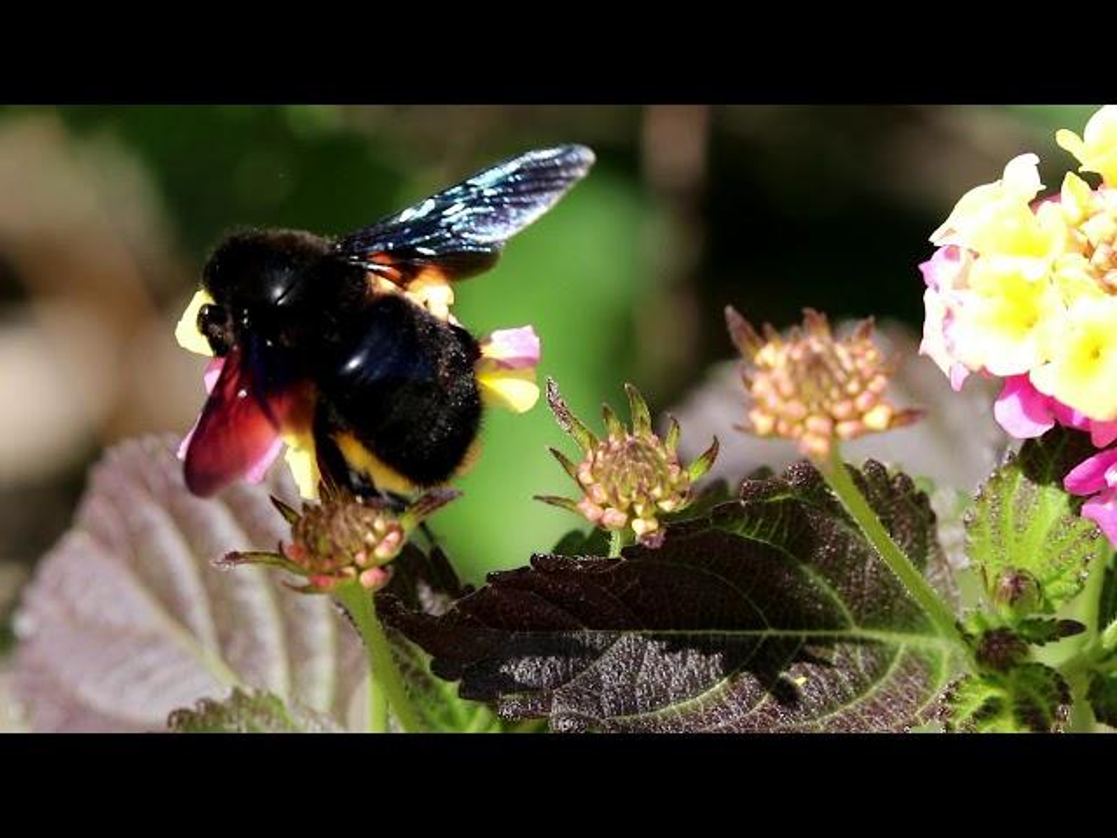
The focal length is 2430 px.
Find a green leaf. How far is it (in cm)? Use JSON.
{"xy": [709, 625], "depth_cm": 17.1}
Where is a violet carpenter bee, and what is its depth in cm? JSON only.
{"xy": [363, 337], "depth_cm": 17.9}
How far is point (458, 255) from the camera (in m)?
0.19
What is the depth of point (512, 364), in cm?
18.5
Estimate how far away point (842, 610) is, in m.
0.17
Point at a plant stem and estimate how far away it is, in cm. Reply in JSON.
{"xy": [890, 550], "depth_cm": 16.3}
